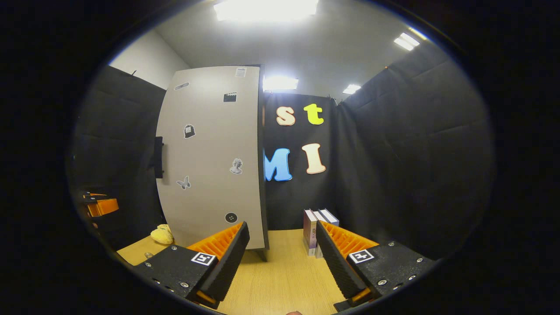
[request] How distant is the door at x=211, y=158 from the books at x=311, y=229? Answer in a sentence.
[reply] The real-world distance between the books at x=311, y=229 and the door at x=211, y=158 is approximately 46.4 cm.
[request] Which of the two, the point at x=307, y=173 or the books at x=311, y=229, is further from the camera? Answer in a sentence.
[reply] As for the point at x=307, y=173 and the books at x=311, y=229, the farther away is the point at x=307, y=173.
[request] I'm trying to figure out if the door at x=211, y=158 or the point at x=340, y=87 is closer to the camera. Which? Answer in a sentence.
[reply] Looking at the door at x=211, y=158 and the point at x=340, y=87, the camera sits closer to the door at x=211, y=158.
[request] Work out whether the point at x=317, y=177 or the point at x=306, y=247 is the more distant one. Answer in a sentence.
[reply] Of the point at x=317, y=177 and the point at x=306, y=247, the one sitting further away is the point at x=317, y=177.
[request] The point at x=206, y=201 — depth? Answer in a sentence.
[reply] The estimated depth of the point at x=206, y=201 from the camera is 33.6 cm.
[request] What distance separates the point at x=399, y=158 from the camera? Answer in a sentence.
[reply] The photo places the point at x=399, y=158 at a depth of 55.4 cm.
